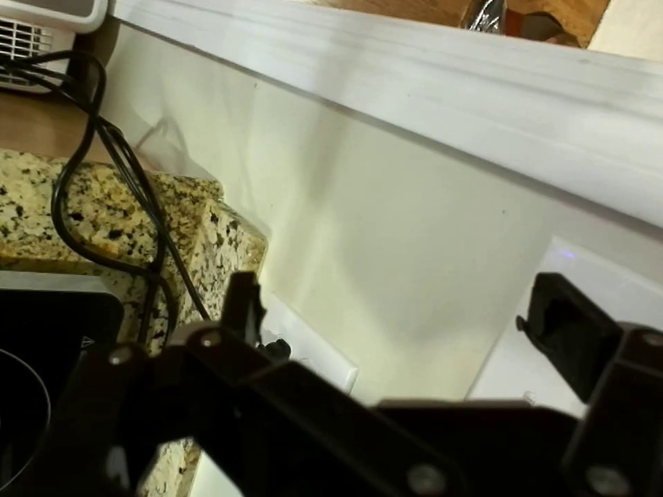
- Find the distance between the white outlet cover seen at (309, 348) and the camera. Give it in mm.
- 430 mm
